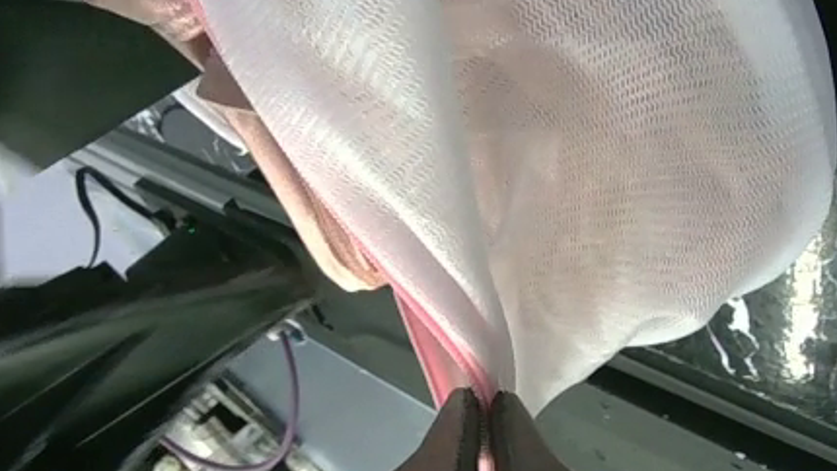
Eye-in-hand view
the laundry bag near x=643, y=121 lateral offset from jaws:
right 3 cm
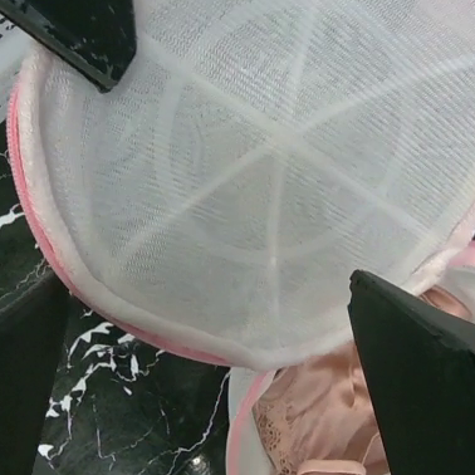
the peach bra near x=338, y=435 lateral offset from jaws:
right 8 cm
